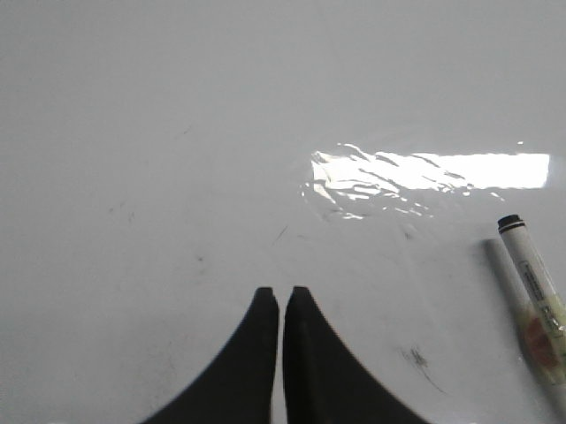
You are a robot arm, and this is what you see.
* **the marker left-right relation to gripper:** Right
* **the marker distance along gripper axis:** 0.112 m
